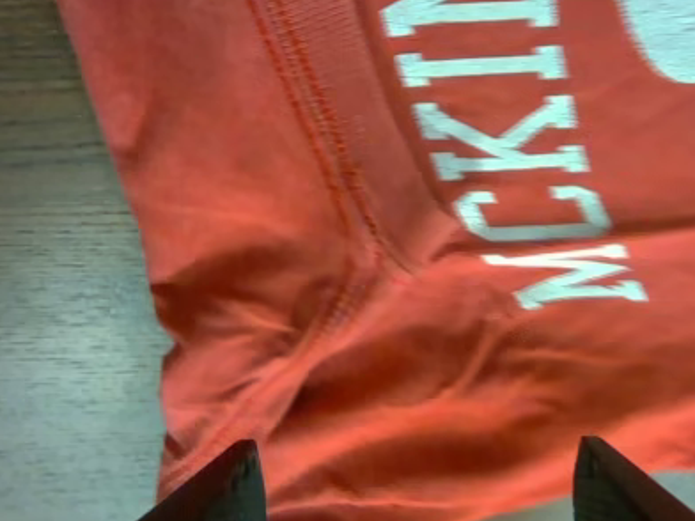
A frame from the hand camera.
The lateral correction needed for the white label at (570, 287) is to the right.
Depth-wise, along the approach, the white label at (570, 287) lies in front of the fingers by 3.6in.
